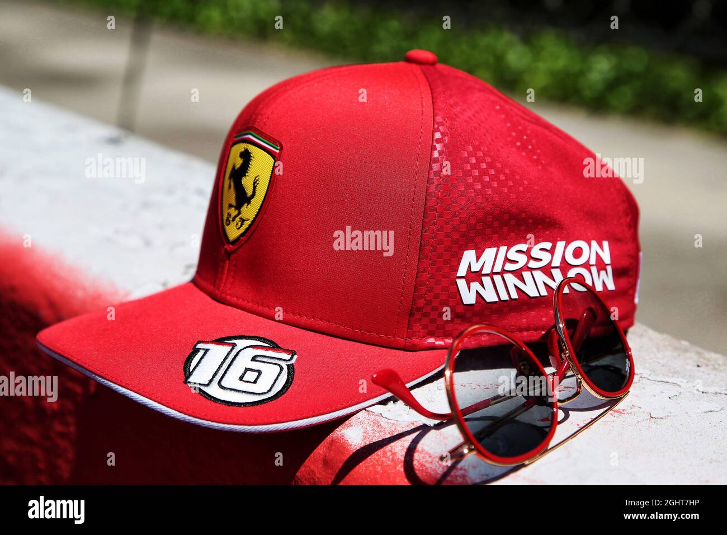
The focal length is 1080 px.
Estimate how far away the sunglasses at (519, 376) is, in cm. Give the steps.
Endpoints: (407, 406), (607, 305)
Actual size: about 9.4 cm
Size in pixels = sqrt((607 - 407)^2 + (406 - 305)^2) = 224 px
Distance from the camera = focal length * actual size / size in pixels = 1080 * 9.4 / 224 = 45.3 cm
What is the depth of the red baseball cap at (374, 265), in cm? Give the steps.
Endpoints: (41, 348), (612, 170)
Actual size: about 26.0 cm
Size in pixels = sqrt((612 - 41)^2 + (348 - 170)^2) = 598 px
Distance from the camera = focal length * actual size / size in pixels = 1080 * 26.0 / 598 = 47.0 cm
